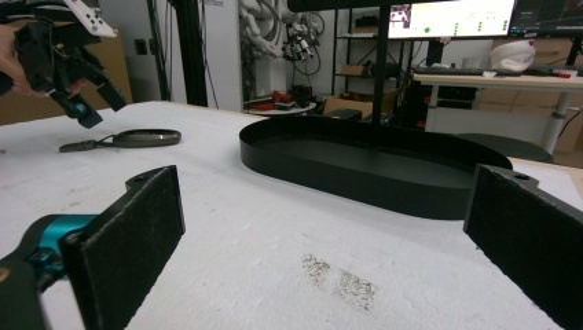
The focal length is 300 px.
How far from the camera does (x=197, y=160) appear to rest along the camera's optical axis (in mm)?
368

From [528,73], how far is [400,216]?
1.567m

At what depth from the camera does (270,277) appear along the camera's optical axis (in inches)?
7.23

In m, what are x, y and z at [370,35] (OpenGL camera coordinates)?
(0.761, 1.244, -2.860)

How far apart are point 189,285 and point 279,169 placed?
0.155 meters

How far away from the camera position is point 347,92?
9.998ft

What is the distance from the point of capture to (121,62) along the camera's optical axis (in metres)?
1.925

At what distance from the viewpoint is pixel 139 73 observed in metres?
2.244

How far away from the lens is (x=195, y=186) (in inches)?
11.83

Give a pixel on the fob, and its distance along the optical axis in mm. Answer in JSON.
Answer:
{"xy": [140, 139], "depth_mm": 407}

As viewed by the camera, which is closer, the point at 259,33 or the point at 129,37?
the point at 129,37

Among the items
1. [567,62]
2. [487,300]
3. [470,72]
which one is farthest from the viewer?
[567,62]

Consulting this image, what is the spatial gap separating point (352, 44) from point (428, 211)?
3.291 meters

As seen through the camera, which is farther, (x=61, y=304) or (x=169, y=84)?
(x=169, y=84)

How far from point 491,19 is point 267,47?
1955mm

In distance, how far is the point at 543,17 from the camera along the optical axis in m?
1.363

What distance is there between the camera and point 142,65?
86.87 inches

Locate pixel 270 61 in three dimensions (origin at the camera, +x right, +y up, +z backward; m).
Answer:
(-0.222, 1.090, -3.150)
